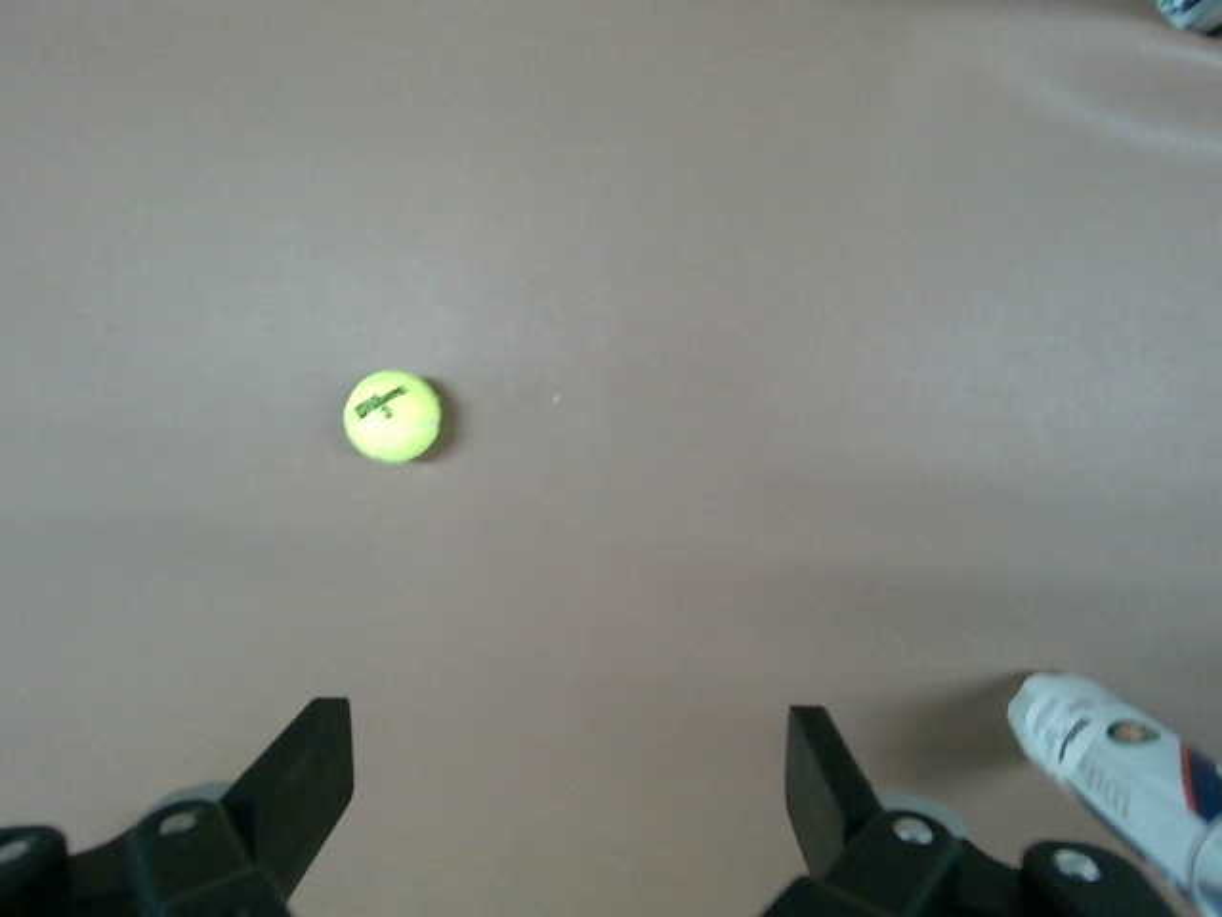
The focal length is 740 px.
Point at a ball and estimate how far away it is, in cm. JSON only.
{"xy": [392, 411], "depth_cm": 53.4}
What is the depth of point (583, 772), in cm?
61.5
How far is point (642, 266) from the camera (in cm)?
57.6
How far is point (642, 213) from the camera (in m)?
0.572
